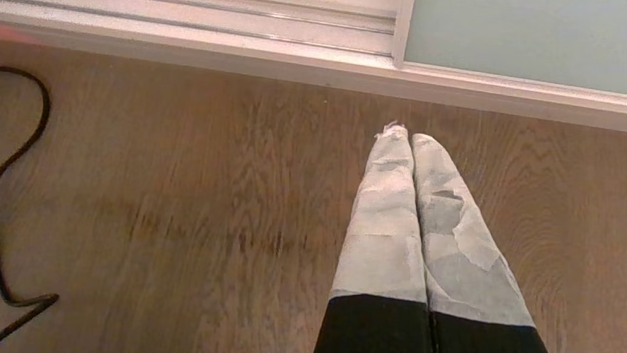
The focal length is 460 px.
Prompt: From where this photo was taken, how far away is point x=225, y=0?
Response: Around 0.752 metres.

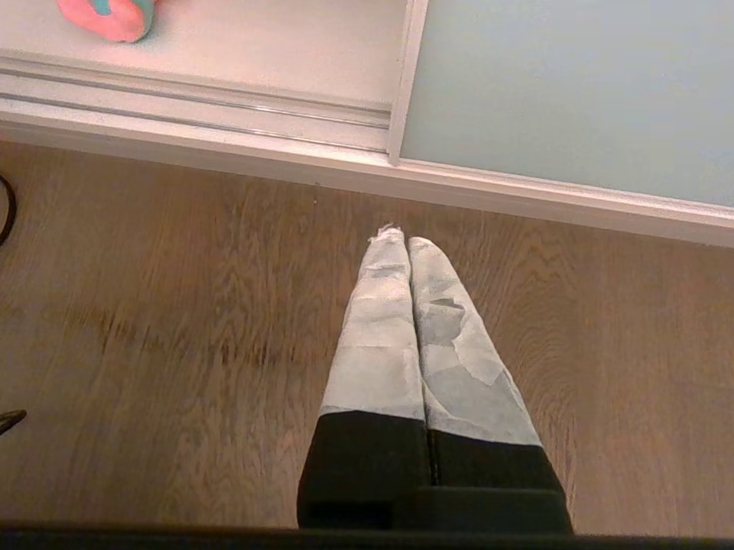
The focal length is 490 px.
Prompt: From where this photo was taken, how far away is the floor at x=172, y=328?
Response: Around 0.689 metres.

